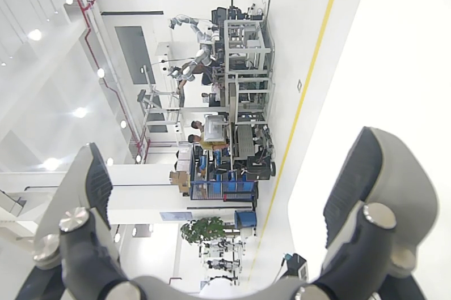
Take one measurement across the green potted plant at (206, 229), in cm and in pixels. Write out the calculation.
Actual size ≈ 108.1 cm
Edges: (181, 234), (223, 226)
Apparent size = √((223 - 181)² + (234 - 226)²) = 43 px
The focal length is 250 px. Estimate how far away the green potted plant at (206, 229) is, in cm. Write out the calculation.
Distance = focal length · actual size / apparent size = 250 · 108.1 / 43 = 628.5 cm
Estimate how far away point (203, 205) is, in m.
5.75
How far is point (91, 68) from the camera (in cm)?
603.0
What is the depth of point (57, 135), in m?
5.24
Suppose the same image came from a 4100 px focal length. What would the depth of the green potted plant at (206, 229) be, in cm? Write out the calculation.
Distance = focal length · actual size / apparent size = 4100 · 108.1 / 43 = 10307.2 cm
